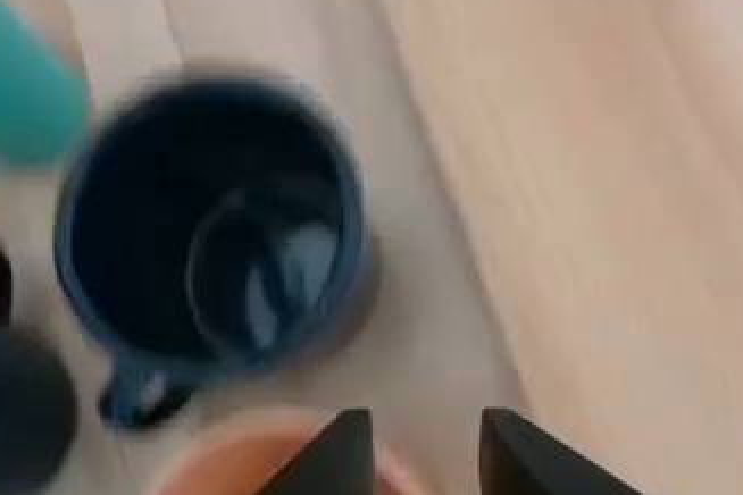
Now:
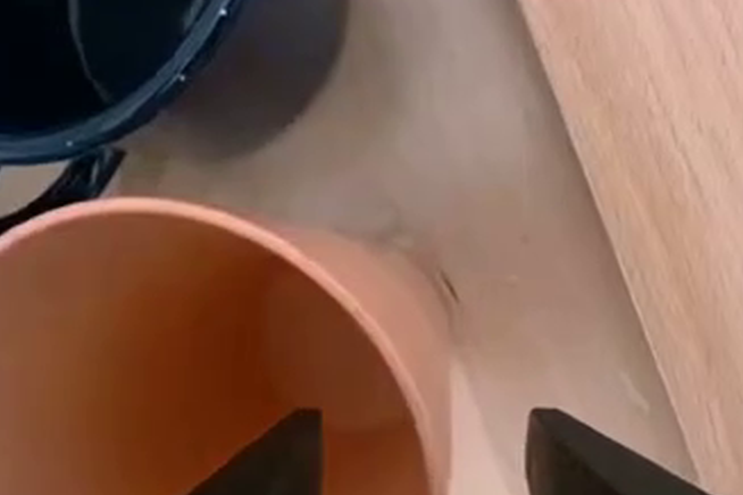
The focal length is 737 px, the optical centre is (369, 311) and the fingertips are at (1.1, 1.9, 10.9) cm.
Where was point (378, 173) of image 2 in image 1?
[392, 393]
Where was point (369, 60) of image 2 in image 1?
[390, 318]
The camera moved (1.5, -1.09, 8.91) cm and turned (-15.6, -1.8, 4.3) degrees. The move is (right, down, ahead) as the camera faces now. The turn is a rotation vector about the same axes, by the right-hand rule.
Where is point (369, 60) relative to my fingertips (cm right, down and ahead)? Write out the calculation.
Same point in image 1: (390, 318)
Lens distortion: small
Without the rotation = (390, 318) rotated by (15.6, 1.8, -4.3) degrees = (407, 110)
Disparity in y = 110 - 60 = 50 px
Pixels from centre = 110 - 311 = -201 px
Depth = (focal length * move down - pixels from centre * move ahead) / disparity = (737 * (-1.09) - (-201) * 8.91) / 50 = (-803.33 - (-1790.91)) / 50 = 987.58 / 50 = 19.8 cm
Right of the camera = (x - centre x) * depth / focal length = (369 - 369) * 19.8 / 737 = 0.0 cm
Down from the camera = (y - centre y) * depth / focal length = (60 - 311) * 19.8 / 737 = -6.7 cm
Offset = (right, down, depth) - fingertips = (0.0, -6.7, 19.8) - (1.1, 1.9, 10.9) = (-1.1, -8.6, 8.9) cm
Between the fingers? no
